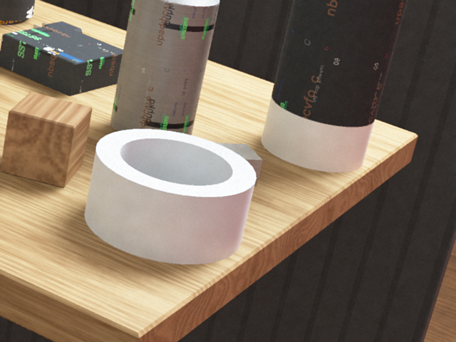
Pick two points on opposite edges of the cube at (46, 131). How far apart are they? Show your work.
Actual size ≈ 6.2 cm
Endpoints: (34, 180), (55, 98)
Size in pixels = √((55 - 34)² + (180 - 98)²) = 85 px
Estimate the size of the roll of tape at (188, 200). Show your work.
Actual size ≈ 10.4 cm
Endpoints: (89, 182), (247, 211)
Size in pixels = √((247 - 89)² + (211 - 182)²) = 161 px
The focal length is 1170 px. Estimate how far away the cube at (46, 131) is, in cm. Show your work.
Distance from the camera = focal length · actual size / size in pixels = 1170 · 6.2 / 85 = 85.3 cm
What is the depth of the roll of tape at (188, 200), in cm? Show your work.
Distance from the camera = focal length · actual size / size in pixels = 1170 · 10.4 / 161 = 75.6 cm
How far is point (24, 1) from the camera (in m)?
1.131
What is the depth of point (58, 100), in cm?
83.7
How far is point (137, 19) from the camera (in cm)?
88.8
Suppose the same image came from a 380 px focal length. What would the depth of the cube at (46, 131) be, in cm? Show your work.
Distance from the camera = focal length · actual size / size in pixels = 380 · 6.2 / 85 = 27.7 cm
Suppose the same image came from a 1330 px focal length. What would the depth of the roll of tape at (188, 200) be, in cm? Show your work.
Distance from the camera = focal length · actual size / size in pixels = 1330 · 10.4 / 161 = 85.9 cm
